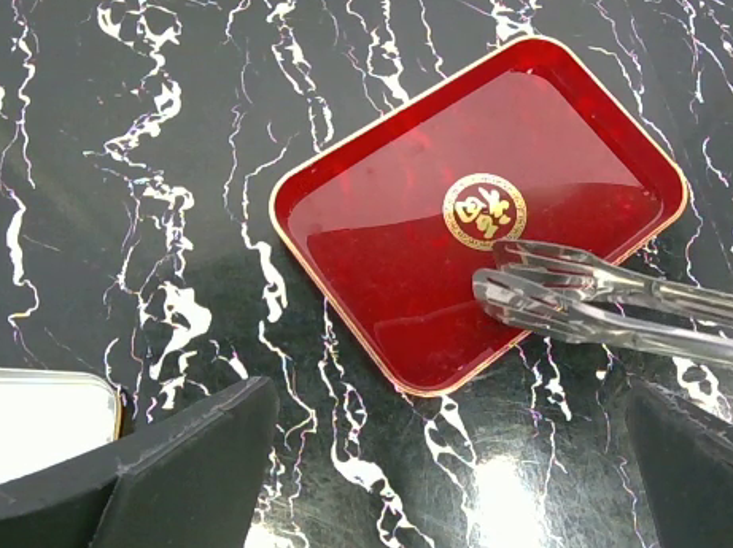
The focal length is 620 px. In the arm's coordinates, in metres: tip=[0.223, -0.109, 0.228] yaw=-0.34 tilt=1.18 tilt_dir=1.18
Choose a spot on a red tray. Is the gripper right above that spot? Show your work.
Red tray: at (519, 146)
Spot straight below the gripper: (409, 467)
Offset right in the image ≈ 0.067 m
Offset up in the image ≈ 0.215 m
Image right, in the arm's axes = (cos(yaw), sin(yaw)) = (cos(-0.34), sin(-0.34)) = (0.943, -0.333)
Image up, in the arm's axes = (-sin(yaw), cos(yaw)) = (0.333, 0.943)
Move = offset right * image right + offset up * image up = 0.067 * (0.943, -0.333) + 0.215 * (0.333, 0.943) = (0.135, 0.180) m
Target = tip + move = (0.223, -0.109) + (0.135, 0.180) = (0.358, 0.071) m
Distance to move = sqrt(0.135^2 + 0.180^2) = 0.225 m
Lined up (within 0.02 m)? 0.225 >= 0.02, so no
